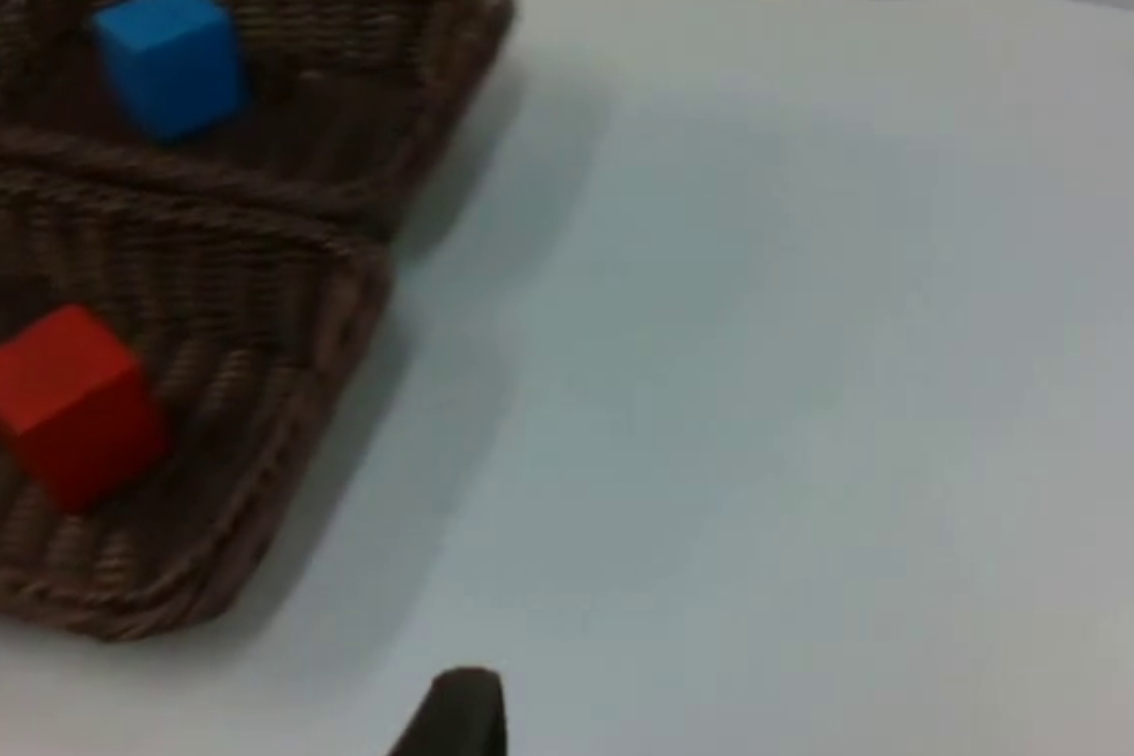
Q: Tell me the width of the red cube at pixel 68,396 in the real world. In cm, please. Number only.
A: 5.4
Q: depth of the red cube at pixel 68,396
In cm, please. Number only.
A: 44.2
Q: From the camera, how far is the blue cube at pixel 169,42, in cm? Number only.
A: 58.1
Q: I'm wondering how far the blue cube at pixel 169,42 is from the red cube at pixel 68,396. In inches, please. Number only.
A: 8.7
